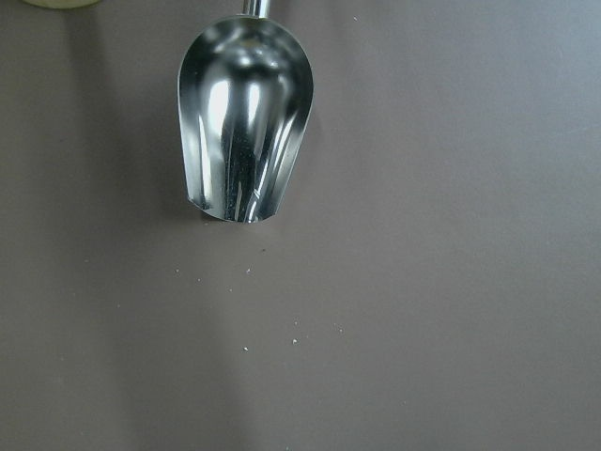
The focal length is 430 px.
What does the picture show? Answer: A shiny metal scoop lies over a plain greyish-brown surface dotted with tiny pale specks, with part of a yellowish rounded object at the top left corner.
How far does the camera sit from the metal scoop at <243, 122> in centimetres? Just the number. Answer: 31.7
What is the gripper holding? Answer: I can't tell, because no gripper fingers are in view and the scoop's handle runs out of the top of the picture.
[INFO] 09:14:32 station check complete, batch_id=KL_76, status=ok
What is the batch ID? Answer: The batch ID is KL_76.
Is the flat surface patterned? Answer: No, it is plain greyish-brown with a few tiny pale specks scattered on it.
